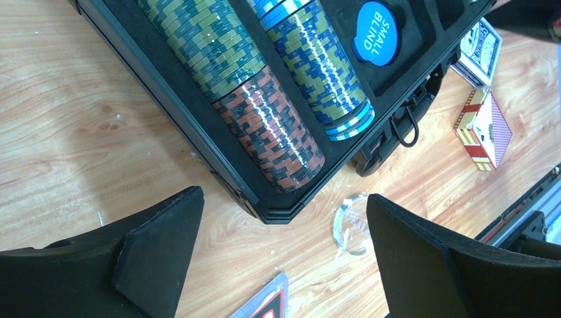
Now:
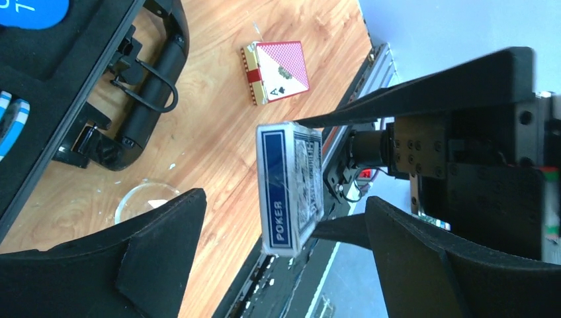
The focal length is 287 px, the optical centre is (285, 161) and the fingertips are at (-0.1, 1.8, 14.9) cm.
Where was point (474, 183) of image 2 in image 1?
out of view
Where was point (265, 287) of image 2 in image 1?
out of view
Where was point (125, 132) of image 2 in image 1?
[379, 150]
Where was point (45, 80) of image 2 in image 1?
[377, 96]
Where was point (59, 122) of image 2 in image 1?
[374, 125]
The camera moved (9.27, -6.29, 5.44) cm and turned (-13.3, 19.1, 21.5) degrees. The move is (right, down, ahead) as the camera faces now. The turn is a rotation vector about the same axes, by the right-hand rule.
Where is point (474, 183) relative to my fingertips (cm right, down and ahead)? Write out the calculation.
Same point in image 1: out of view, so can't triangulate
Depth by eye ≈ 14.4 cm
Right of the camera = (x − centre x) × depth ÷ focal length = (474 − 285) × 14.4 ÷ 287 = 9.5 cm
Down from the camera = (y − centre y) × depth ÷ focal length = (183 − 161) × 14.4 ÷ 287 = 1.1 cm
Offset = (right, down, depth) − fingertips = (9.5, 1.1, 14.4) − (-0.1, 1.8, 14.9) = (9.6, -0.7, -0.5) cm
Is that point where the fingertips would close? no
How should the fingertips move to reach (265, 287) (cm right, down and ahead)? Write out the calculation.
Same point in image 1: out of view, so can't triangulate
Depth by eye ≈ 34.6 cm
Right of the camera = (x − centre x) × depth ÷ focal length = (265 − 285) × 34.6 ÷ 287 = -2.4 cm
Down from the camera = (y − centre y) × depth ÷ focal length = (287 − 161) × 34.6 ÷ 287 = 15.2 cm
Offset = (right, down, depth) − fingertips = (-2.4, 15.2, 34.6) − (-0.1, 1.8, 14.9) = (-2.3, 13.4, 19.7) cm
Is that point where the fingertips would close? no
